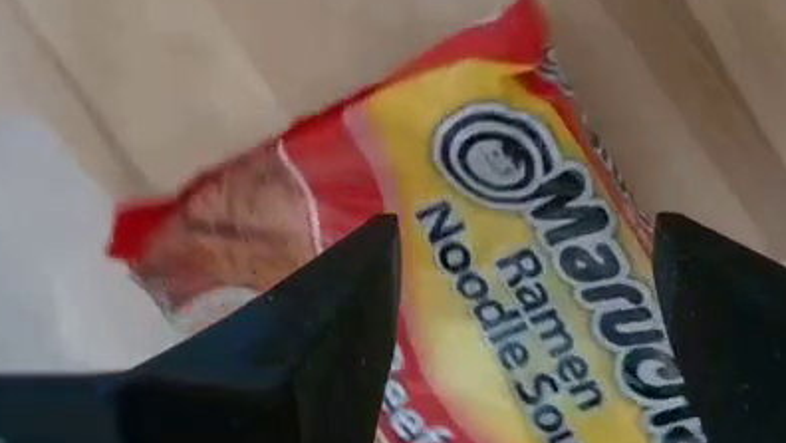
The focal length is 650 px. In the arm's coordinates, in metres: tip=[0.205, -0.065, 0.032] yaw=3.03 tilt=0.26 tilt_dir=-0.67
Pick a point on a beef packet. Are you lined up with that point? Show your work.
Beef packet: at (532, 388)
Going straight down, the gripper lands at: (540, 227)
Gap right in the image ≈ -0.001 m
Gap up in the image ≈ -0.034 m
Image right, in the arm's axes = (cos(yaw), sin(yaw)) = (cos(3.03), sin(3.03)) = (-0.994, 0.111)
Image up, in the arm's axes = (-sin(yaw), cos(yaw)) = (-0.111, -0.994)
Move = gap right × image right + gap up × image up = -0.001 × (-0.994, 0.111) + (-0.034) × (-0.111, -0.994) = (0.005, 0.034) m
Target = tip + move = (0.205, -0.065) + (0.005, 0.034) = (0.210, -0.031) m
Distance to move = √(0.005² + 0.034²) = 0.034 m
Lined up (within 0.02 m)? 0.034 ≥ 0.02, so no
